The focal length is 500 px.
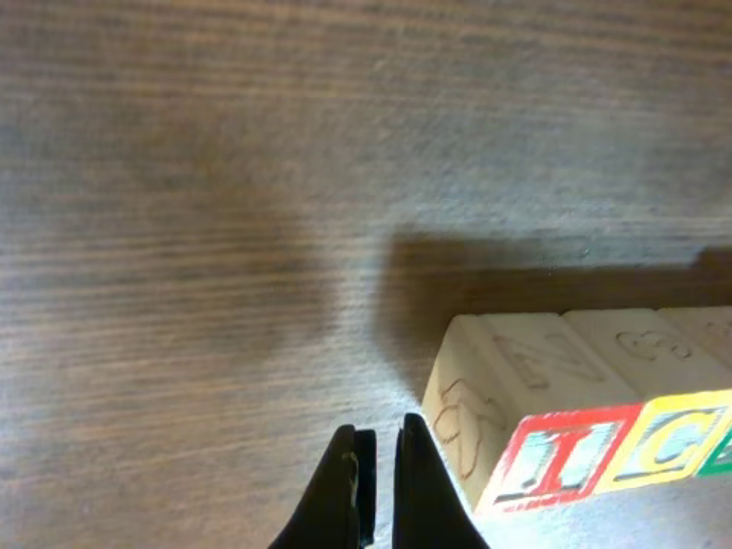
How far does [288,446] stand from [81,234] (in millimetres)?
69

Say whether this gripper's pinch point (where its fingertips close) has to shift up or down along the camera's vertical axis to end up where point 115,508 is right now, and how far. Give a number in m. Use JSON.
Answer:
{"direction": "down", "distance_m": 0.022}

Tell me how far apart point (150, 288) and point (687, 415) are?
11.1 cm

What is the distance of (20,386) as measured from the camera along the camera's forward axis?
0.304ft

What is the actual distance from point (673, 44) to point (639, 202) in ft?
0.106

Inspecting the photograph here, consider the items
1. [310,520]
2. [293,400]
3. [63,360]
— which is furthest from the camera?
[293,400]

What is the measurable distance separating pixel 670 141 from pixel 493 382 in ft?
0.206

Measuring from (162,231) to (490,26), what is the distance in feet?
0.211

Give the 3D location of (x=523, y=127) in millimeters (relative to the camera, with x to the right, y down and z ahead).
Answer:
(29, -27, 92)

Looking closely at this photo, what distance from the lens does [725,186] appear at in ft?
0.374

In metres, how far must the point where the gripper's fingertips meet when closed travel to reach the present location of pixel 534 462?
0.034

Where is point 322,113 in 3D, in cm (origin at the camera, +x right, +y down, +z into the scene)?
(-0.7, -2.6, 8.1)

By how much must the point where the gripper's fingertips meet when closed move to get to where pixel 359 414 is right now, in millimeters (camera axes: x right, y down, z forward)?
(-1, 0, 26)

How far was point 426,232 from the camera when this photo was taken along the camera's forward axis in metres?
0.099

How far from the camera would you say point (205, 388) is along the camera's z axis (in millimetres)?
104

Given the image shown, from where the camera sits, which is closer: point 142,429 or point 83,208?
point 83,208

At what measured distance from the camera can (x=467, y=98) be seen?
0.086 meters

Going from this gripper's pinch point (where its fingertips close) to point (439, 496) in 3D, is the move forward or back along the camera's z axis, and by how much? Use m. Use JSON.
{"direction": "back", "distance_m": 0.030}

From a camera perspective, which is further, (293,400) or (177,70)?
(293,400)

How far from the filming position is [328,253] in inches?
3.75

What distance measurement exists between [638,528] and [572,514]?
46mm

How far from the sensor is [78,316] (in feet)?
0.290

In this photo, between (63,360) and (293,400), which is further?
(293,400)

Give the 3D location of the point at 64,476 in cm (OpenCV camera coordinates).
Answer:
(-6.6, 4.4, 10.7)

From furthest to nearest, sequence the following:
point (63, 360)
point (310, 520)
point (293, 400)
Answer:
point (293, 400) > point (63, 360) > point (310, 520)

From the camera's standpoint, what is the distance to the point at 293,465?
0.410ft

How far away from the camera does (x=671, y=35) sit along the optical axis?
0.296ft
